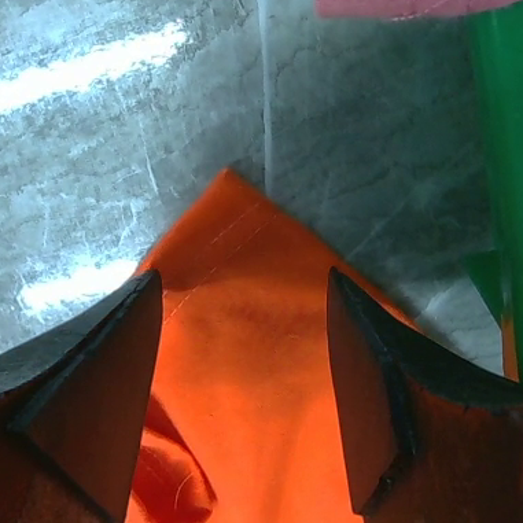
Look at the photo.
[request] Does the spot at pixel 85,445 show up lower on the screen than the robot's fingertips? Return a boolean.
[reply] True
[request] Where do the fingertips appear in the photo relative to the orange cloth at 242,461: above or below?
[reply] Above
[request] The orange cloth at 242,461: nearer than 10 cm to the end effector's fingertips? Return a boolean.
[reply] True
